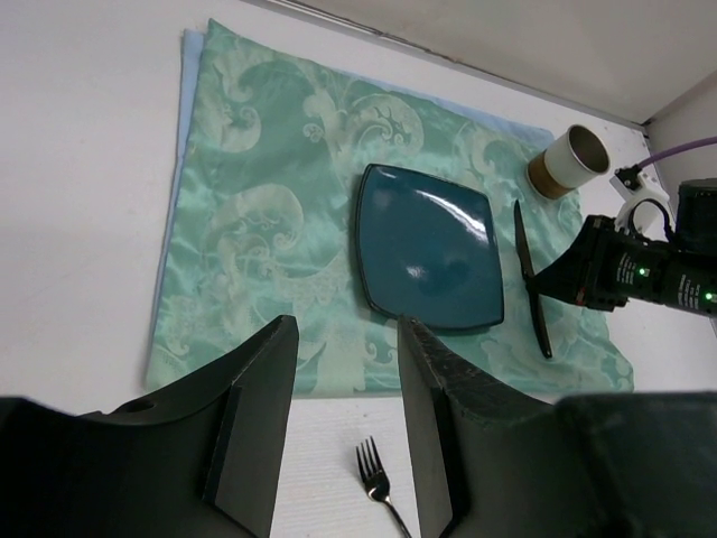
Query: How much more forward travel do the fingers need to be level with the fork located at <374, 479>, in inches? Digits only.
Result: 0.8
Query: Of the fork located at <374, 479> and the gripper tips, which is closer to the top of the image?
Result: the gripper tips
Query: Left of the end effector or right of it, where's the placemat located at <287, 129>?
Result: left
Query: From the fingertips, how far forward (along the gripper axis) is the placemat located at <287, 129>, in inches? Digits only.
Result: 13.2
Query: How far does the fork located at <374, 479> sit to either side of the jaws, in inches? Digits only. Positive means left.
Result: -0.7
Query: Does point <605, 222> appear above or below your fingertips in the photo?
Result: above
